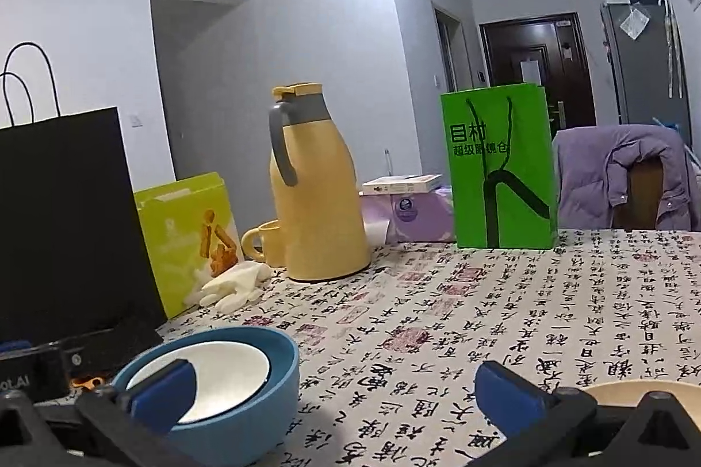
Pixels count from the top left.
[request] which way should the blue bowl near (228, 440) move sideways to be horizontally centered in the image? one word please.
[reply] right
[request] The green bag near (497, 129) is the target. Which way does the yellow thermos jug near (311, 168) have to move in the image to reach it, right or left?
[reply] right
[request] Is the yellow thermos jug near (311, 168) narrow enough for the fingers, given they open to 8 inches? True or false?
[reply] True.
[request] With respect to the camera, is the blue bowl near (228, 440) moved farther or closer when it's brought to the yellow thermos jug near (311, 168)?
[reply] farther
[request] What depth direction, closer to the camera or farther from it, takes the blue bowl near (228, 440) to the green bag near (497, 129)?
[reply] farther
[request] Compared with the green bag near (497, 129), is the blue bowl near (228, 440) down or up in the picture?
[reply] down
